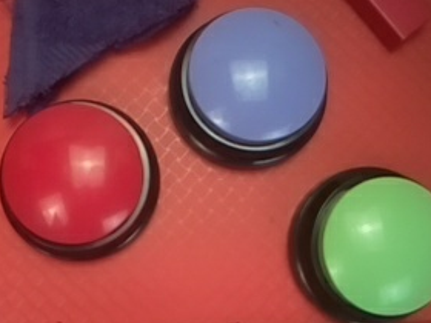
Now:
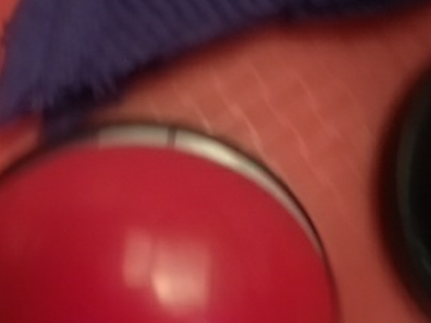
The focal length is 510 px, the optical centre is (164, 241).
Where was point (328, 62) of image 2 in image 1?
[138, 61]
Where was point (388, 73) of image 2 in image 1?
[164, 59]
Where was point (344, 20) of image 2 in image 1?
[141, 43]
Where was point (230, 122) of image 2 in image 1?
[102, 95]
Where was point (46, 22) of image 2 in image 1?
[20, 73]
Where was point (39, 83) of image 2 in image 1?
[22, 96]
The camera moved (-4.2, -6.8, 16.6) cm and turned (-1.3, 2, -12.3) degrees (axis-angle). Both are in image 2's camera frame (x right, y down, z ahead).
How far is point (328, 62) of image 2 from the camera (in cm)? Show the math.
Same point in image 1: (138, 61)
Lens distortion: small
With the camera's turn undone = (138, 61) rotated by (1.3, -2, 12.3) degrees = (161, 44)
Disparity in x = 161 - 328 = -167 px
Pixels from centre = 161 - 164 = -3 px
Depth = (focal length * move right - pixels from centre * move ahead) / disparity = (510 * (-4.2) - (-3) * 16.6) / (-167) = (-2142 - (-49.8)) / (-167) = -2092.2 / (-167) = 12.5 cm
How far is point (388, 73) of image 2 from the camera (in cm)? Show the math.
Same point in image 1: (164, 59)
Lens distortion: too large to triangulate
Estimated depth ~ 12.2 cm
